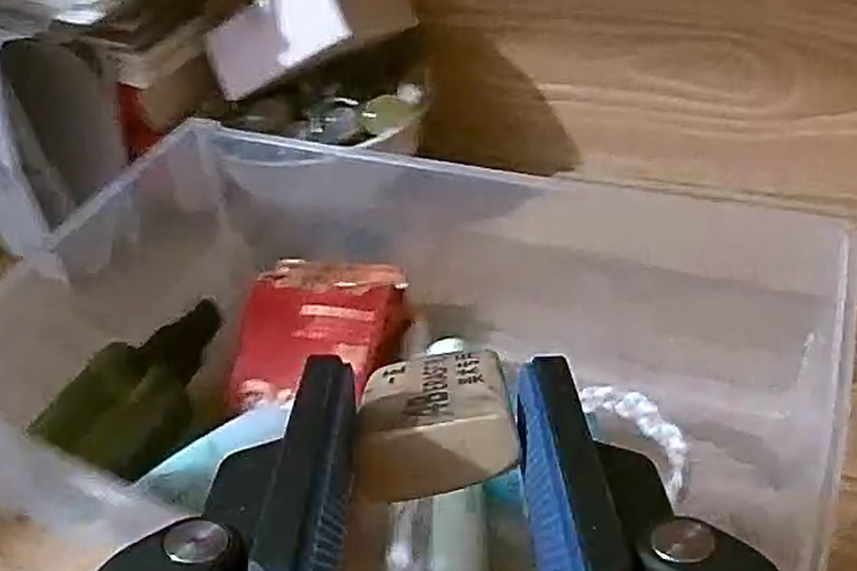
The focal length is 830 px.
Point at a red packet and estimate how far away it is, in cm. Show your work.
Pixel: (303, 309)
Edges: (239, 336), (399, 336)
Size in the image = 399 - 239 = 160 px
Physical size ≈ 6.0 cm
Depth = focal length * physical size / size in the image = 830 * 6.0 / 160 = 31.1 cm
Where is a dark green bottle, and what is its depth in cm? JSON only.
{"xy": [123, 412], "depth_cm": 26.6}
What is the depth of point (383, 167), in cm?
29.8
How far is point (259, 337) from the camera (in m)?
0.297
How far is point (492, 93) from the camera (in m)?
0.411
